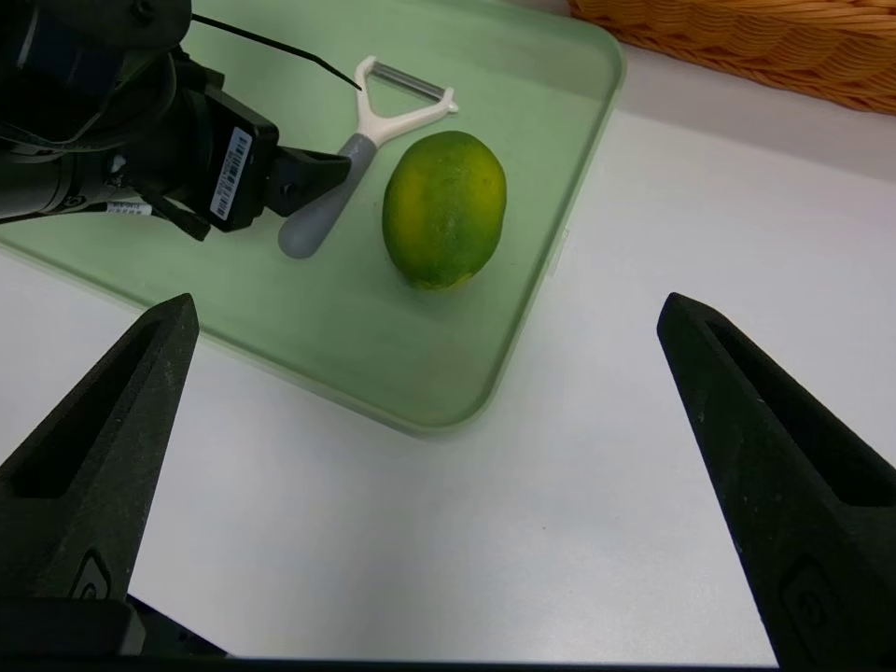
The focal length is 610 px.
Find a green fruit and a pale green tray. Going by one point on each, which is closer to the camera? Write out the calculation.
Green fruit: pixel (445, 192), depth ≈ 29.2 cm
Pale green tray: pixel (395, 348), depth ≈ 34.0 cm
Depths: 29.2 < 34.0
Closer to the camera: green fruit
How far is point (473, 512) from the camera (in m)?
0.312
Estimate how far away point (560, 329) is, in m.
0.331
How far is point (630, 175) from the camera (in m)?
0.349
